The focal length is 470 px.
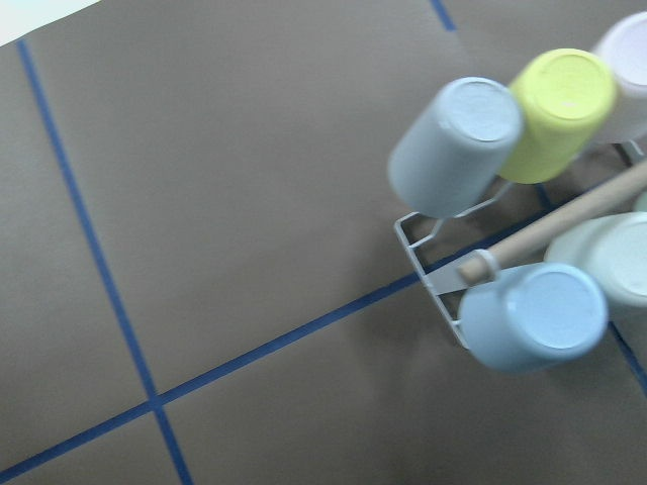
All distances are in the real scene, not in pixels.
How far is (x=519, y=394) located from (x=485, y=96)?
26.6cm

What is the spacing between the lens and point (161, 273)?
17.69 inches

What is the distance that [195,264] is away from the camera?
449 mm

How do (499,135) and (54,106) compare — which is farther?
(54,106)

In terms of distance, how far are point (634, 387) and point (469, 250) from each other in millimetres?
185

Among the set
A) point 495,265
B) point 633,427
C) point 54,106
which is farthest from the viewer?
point 54,106

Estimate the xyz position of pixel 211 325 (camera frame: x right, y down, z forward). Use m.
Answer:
(-0.105, 0.075, 0.440)

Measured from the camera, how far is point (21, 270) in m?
0.458

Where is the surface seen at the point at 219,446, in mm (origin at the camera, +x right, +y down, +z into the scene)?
(-94, 182, 425)

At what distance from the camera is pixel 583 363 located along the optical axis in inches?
16.39

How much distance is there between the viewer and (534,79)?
0.290m

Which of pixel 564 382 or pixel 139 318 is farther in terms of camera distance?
pixel 139 318

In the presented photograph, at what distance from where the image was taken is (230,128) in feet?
1.527

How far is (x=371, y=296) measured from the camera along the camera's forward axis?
1.428 feet

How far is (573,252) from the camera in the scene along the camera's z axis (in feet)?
0.953

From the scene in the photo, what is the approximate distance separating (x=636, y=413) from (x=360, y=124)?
35.9cm

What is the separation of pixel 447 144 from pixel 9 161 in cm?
43.6

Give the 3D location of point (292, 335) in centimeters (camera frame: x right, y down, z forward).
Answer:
(-2.9, 8.4, 43.5)

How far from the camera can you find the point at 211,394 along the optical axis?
431 mm

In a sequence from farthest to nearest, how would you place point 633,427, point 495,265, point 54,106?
point 54,106
point 633,427
point 495,265

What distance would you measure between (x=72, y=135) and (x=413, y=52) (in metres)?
0.353

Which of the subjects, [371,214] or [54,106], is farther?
[54,106]

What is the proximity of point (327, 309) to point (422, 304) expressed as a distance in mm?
87
